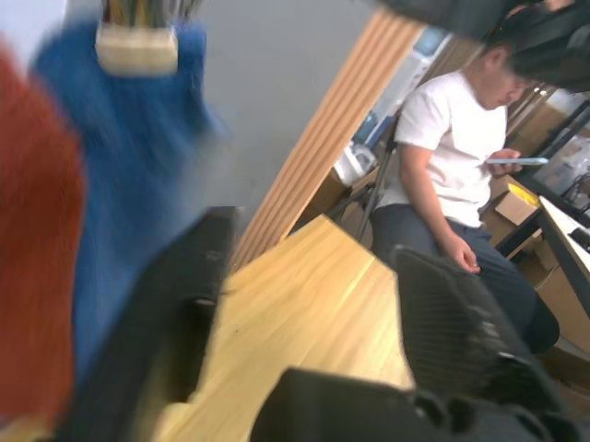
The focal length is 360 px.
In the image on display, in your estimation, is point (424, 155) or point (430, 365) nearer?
point (430, 365)

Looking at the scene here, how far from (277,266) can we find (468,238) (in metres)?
0.861

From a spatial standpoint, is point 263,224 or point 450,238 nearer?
point 263,224

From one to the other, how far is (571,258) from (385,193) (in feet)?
1.703

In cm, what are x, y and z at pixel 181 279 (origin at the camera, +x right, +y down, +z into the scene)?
(-2.0, 1.0, 6.4)

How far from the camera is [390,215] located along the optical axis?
1048 millimetres

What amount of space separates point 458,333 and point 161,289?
56mm

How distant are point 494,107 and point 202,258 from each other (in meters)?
1.171

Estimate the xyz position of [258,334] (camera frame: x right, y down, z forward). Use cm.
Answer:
(-3.4, 10.7, 34.2)

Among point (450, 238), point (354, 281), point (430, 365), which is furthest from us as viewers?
point (450, 238)

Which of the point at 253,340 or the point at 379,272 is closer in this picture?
the point at 253,340

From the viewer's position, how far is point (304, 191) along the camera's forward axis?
0.439 metres

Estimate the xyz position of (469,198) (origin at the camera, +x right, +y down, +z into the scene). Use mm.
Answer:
(512, -64, 1063)

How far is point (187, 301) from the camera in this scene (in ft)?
0.197

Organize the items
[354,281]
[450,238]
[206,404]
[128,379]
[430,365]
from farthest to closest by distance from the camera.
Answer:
[450,238], [354,281], [206,404], [430,365], [128,379]

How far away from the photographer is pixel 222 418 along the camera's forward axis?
27.0cm

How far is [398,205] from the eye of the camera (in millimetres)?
1062

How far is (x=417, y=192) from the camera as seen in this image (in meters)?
1.019

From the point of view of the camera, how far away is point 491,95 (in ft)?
3.290

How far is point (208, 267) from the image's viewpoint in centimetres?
6.8

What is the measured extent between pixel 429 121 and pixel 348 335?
0.794 meters

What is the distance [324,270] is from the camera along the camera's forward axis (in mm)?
440

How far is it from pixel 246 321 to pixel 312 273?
0.111 metres
